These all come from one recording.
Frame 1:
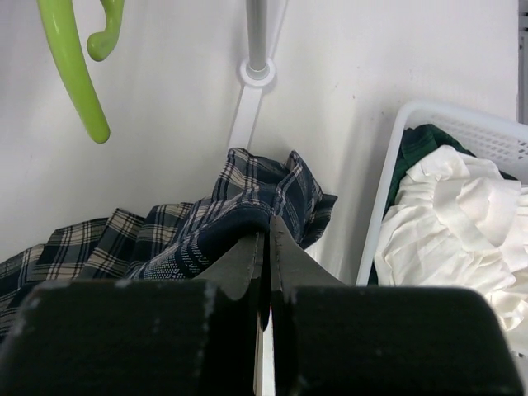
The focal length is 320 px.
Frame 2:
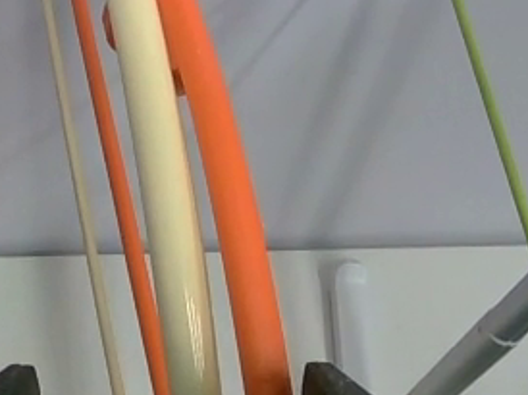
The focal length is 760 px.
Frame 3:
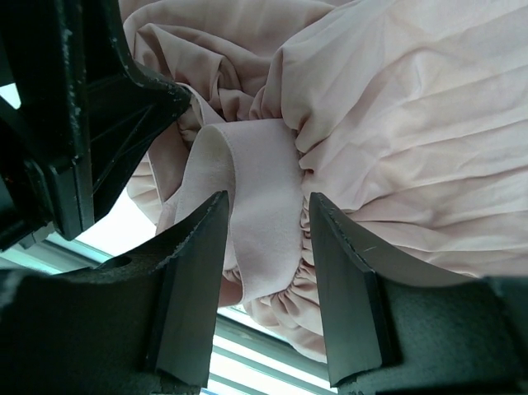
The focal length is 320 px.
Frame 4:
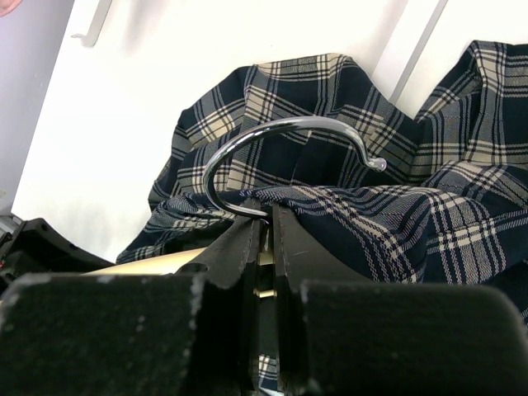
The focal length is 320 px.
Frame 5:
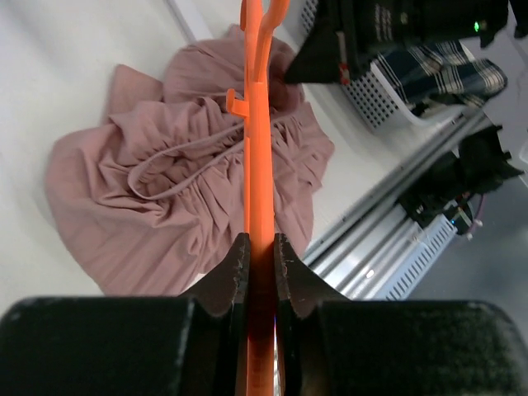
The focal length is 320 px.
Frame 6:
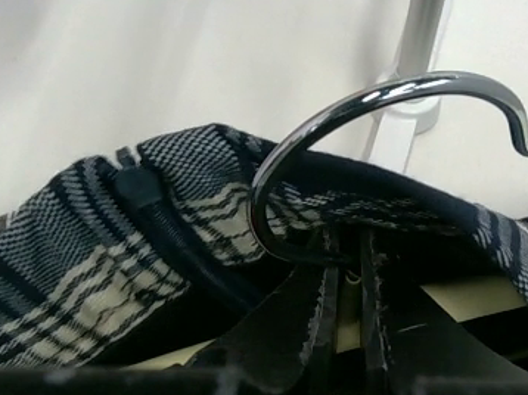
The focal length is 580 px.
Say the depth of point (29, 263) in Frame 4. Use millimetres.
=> about 291 millimetres
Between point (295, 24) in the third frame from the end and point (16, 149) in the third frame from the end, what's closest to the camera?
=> point (295, 24) in the third frame from the end
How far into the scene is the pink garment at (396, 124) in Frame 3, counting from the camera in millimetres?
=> about 185 millimetres
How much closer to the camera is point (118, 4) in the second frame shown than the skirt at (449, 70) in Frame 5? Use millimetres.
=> 322 millimetres
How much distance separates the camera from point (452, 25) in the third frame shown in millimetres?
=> about 175 millimetres
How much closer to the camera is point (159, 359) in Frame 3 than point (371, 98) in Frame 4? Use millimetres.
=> 289 millimetres
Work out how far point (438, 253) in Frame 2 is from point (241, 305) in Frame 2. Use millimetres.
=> about 660 millimetres
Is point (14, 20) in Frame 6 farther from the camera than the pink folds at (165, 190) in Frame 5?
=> yep
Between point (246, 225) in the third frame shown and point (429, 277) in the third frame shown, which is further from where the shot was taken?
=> point (246, 225) in the third frame shown
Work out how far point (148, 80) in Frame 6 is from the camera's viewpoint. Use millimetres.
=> about 446 millimetres
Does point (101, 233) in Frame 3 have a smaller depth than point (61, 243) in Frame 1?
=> yep
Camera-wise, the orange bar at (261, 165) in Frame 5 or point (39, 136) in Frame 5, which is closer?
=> the orange bar at (261, 165) in Frame 5
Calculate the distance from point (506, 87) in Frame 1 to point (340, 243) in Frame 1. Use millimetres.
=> about 308 millimetres
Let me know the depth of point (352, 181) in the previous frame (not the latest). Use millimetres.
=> about 534 millimetres
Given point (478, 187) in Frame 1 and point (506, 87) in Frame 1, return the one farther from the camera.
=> point (506, 87) in Frame 1
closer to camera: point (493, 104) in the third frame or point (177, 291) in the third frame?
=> point (177, 291) in the third frame
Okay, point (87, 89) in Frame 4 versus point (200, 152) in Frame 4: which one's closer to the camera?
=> point (200, 152) in Frame 4
